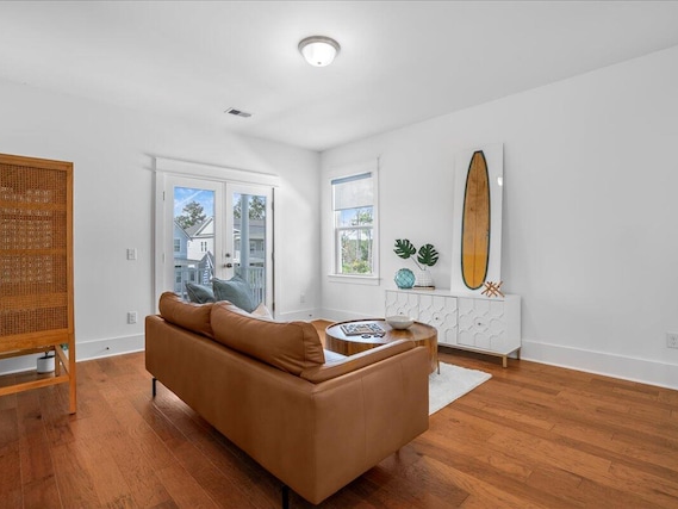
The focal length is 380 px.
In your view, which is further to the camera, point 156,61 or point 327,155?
point 327,155

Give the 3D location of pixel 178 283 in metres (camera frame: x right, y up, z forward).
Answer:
(-1.85, -0.33, 4.39)

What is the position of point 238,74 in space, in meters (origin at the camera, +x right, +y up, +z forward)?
(-0.86, 1.56, 3.29)

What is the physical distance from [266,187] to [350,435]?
4172 mm

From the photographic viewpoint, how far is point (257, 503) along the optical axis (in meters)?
1.63

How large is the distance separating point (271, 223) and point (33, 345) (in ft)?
10.4

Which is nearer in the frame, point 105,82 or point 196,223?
point 105,82

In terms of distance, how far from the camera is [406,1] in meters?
2.31

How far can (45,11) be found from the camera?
8.00ft

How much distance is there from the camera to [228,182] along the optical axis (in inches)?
188

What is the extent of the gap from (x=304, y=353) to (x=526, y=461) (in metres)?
1.35

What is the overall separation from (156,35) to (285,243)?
10.2ft

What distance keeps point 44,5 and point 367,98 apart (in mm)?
2539

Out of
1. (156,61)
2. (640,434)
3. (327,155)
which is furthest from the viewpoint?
(327,155)

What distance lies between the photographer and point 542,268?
3.56 metres

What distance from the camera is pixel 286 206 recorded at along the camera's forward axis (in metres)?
5.44

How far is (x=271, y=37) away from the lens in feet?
8.85

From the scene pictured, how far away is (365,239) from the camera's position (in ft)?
17.3

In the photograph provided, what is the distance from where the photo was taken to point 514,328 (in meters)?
3.53

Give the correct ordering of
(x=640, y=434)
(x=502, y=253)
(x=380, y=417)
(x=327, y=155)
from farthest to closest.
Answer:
(x=327, y=155)
(x=502, y=253)
(x=640, y=434)
(x=380, y=417)

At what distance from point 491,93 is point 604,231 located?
1.66m

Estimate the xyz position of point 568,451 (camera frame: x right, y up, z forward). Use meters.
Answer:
(1.24, -1.06, 2.01)

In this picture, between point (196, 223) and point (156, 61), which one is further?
point (196, 223)
